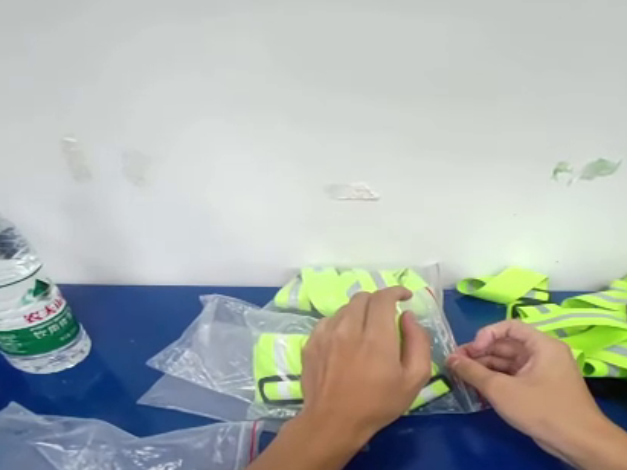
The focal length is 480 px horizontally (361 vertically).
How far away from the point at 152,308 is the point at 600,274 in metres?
0.52

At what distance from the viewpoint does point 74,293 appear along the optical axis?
0.59 meters

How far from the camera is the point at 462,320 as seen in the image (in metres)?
0.51

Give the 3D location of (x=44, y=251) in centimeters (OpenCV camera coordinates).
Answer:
(-30.2, 3.2, 57.2)

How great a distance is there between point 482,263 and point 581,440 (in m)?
0.30

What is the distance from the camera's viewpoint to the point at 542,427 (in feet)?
0.83

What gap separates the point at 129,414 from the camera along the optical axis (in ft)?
1.50

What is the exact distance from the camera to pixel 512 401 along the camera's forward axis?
0.27 meters

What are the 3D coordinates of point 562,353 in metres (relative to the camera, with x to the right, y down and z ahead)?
(0.162, 0.102, 0.286)

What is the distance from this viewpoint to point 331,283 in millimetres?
475

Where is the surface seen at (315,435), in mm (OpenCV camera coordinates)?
(1, 160, 263)

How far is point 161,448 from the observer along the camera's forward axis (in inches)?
11.41

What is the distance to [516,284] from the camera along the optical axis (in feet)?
1.58

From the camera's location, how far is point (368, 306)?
0.31 metres
